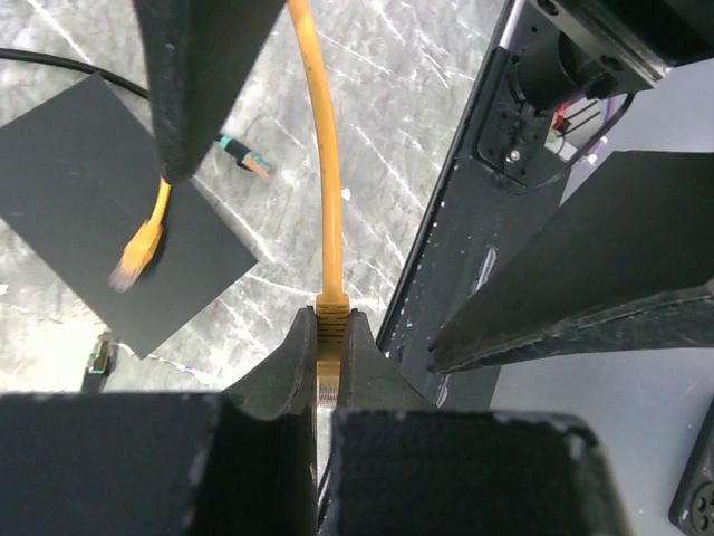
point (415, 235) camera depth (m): 0.383
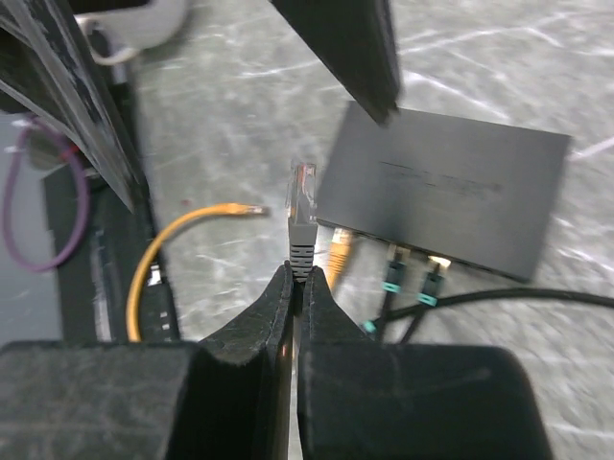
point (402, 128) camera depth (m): 0.280
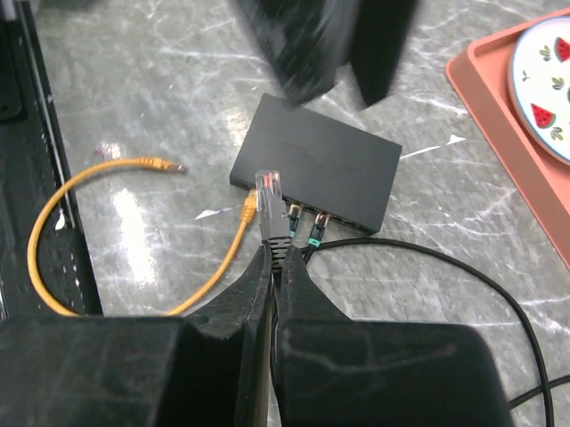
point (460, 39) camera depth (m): 0.454
